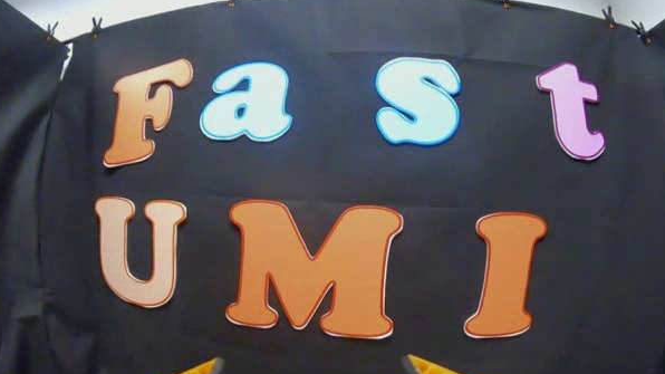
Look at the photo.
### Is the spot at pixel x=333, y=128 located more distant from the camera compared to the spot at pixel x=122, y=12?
no

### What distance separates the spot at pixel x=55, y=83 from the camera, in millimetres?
967

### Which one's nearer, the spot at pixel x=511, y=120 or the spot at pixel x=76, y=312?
spot at pixel x=511, y=120

